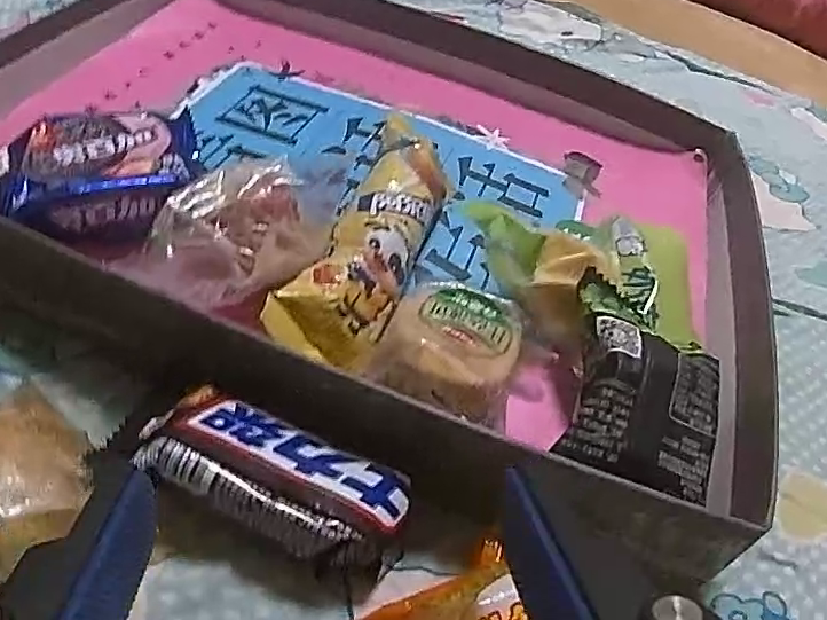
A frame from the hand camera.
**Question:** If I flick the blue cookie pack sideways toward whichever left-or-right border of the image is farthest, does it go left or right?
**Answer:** Right

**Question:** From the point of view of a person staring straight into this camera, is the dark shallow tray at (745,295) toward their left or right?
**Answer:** Left

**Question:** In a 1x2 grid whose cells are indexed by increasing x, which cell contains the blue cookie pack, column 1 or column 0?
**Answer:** Column 0

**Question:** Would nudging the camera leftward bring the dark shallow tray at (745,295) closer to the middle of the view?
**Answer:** No

